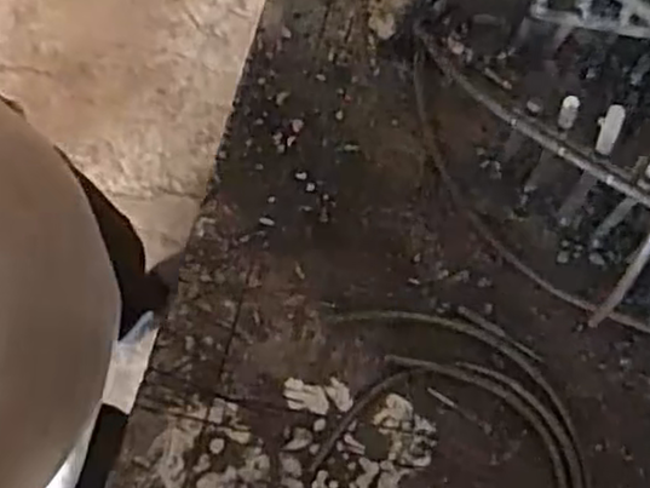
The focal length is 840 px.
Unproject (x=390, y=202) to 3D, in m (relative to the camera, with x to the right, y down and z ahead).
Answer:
(0.030, -0.019, 0.384)

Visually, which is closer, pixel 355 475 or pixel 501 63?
pixel 355 475

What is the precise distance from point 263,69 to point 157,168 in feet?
3.255

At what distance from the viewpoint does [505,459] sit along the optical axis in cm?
35.4

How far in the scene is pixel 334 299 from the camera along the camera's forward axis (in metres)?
0.375

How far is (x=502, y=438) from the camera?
35.4cm

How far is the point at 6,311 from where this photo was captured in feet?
0.986

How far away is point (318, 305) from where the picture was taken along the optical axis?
1.229 feet

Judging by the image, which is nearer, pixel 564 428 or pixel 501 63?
pixel 564 428

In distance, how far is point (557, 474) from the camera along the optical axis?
0.350 meters

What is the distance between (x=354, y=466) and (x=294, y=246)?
0.329 feet

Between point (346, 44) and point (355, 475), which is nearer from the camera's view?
point (355, 475)

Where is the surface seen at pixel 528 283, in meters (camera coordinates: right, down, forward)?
(0.091, 0.018, 0.371)

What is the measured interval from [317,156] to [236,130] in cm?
3.9

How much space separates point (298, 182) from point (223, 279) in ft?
0.182

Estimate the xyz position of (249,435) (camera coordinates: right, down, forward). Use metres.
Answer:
(-0.032, 0.082, 0.363)

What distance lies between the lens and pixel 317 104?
391 millimetres

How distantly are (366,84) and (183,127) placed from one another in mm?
1009

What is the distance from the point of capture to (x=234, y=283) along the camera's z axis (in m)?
0.377

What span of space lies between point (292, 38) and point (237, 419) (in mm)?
178

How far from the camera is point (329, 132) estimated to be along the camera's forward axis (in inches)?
15.30
